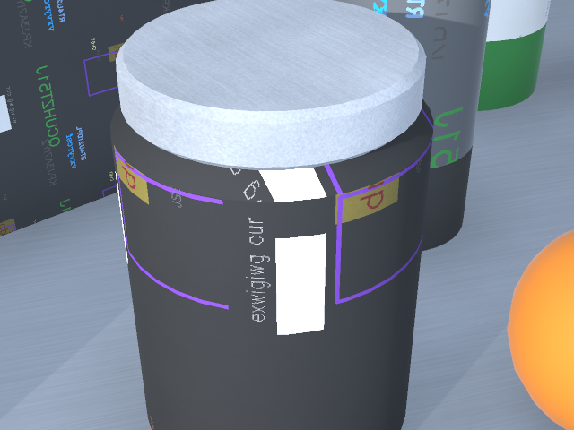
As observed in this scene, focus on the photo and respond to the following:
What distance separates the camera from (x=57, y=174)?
1.245 feet

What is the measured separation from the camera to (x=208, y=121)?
0.192 metres

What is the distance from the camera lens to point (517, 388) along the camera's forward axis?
29.8 centimetres

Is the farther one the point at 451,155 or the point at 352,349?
the point at 451,155

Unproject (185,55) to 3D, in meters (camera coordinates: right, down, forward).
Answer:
(-0.025, -0.039, 0.216)

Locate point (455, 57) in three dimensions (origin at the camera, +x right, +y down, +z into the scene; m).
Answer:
(0.062, -0.058, 0.320)

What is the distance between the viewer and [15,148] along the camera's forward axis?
361mm

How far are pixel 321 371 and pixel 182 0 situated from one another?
0.211 metres

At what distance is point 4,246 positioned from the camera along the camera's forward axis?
369 millimetres

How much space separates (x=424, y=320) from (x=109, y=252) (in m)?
0.134

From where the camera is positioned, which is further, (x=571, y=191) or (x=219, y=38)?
(x=571, y=191)

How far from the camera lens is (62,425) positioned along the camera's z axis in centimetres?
28.5

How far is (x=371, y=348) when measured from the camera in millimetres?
233

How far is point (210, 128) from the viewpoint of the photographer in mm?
193

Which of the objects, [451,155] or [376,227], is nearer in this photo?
[376,227]

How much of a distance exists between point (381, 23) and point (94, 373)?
0.520 feet

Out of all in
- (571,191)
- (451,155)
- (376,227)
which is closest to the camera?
(376,227)

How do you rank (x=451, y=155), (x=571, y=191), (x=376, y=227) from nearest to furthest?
1. (x=376, y=227)
2. (x=451, y=155)
3. (x=571, y=191)

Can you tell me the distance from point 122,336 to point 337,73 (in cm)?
15.7

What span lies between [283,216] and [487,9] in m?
0.163

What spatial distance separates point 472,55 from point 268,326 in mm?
157

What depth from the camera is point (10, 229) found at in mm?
376

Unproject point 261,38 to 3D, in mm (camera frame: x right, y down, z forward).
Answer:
(-7, -45, 225)
